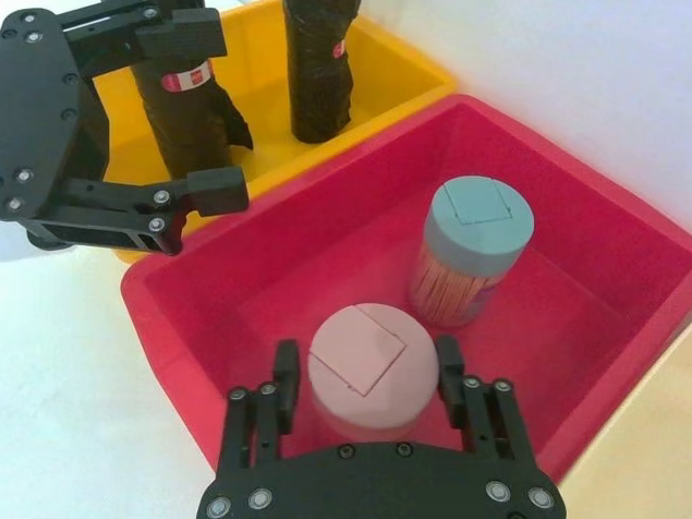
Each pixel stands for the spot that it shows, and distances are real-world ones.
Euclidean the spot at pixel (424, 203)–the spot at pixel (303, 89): 4.6 inches
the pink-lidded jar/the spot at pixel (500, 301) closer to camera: The pink-lidded jar
